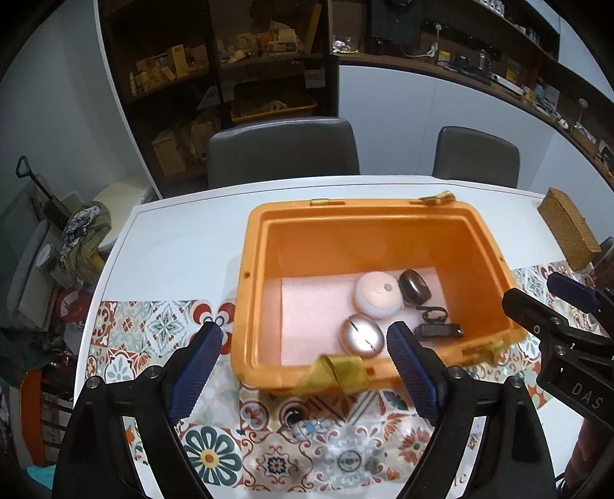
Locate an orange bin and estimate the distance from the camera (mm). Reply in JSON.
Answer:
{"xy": [361, 209], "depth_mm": 260}

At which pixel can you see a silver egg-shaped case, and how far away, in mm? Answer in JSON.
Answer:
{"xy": [361, 336], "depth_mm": 274}

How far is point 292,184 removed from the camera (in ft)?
1.70

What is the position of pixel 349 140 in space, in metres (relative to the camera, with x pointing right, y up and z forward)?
(0.112, 0.299, 0.525)

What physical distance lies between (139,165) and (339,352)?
60.79 inches

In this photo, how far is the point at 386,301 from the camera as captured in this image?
29.6 centimetres

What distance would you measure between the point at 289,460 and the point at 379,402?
0.14m

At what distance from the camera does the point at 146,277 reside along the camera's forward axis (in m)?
0.39

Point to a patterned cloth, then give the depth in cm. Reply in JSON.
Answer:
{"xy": [154, 330], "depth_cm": 32.7}

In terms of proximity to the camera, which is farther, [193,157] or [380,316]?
[193,157]

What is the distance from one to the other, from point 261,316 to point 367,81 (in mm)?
829

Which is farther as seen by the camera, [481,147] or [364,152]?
[364,152]

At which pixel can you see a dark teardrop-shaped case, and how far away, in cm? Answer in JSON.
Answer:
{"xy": [413, 282], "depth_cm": 29.7}

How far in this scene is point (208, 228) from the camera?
454 millimetres

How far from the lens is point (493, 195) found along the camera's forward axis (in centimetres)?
49.7

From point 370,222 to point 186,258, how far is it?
33.9cm

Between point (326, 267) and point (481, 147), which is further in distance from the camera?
point (481, 147)

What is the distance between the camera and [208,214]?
47.8 centimetres

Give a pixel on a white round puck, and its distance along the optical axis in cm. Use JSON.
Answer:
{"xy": [378, 294], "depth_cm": 30.0}

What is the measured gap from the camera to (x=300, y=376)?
0.511ft

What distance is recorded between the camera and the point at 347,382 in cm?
14.8

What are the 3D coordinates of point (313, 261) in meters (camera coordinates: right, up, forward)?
(0.013, -0.001, 0.328)

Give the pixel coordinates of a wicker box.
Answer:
(568, 230)
